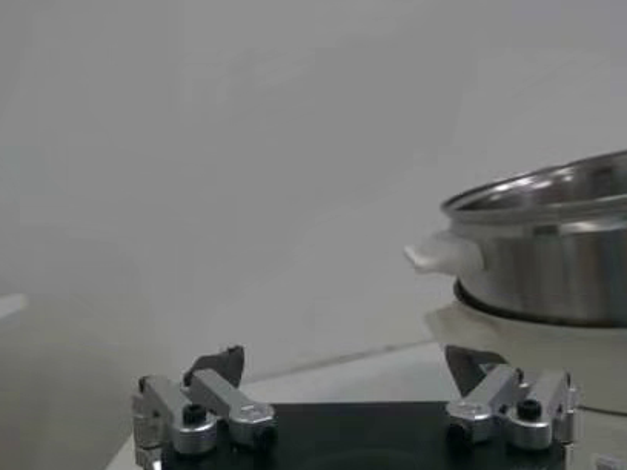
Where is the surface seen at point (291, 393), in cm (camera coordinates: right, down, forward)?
(-2.9, 20.9, 66.5)

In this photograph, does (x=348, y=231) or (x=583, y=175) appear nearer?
(x=583, y=175)

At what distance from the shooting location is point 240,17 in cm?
68.7

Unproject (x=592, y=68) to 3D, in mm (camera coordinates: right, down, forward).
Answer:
(369, -220, 667)

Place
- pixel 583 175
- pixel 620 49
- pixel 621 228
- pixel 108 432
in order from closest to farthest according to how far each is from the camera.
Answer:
pixel 621 228, pixel 583 175, pixel 620 49, pixel 108 432

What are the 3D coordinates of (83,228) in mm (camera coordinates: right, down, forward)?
(-334, -10, 737)

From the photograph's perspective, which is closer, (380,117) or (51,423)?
(380,117)

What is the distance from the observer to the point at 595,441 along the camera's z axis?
0.302 meters

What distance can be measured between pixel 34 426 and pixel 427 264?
2.350ft

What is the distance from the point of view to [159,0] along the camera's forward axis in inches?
27.18

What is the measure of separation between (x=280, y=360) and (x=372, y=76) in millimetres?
422

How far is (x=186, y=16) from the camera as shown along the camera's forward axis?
69.1cm

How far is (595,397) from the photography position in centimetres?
30.0

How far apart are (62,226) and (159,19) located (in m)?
0.325

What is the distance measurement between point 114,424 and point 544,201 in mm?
680

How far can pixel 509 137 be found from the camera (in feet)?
2.246

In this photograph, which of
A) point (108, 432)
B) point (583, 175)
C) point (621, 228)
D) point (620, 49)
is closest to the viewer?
point (621, 228)

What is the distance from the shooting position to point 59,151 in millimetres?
725

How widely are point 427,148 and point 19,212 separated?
59.5 centimetres

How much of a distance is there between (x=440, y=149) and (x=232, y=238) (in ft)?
1.032

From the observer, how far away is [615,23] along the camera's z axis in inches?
25.90

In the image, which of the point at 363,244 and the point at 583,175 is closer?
the point at 583,175

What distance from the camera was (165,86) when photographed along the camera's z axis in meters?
0.705
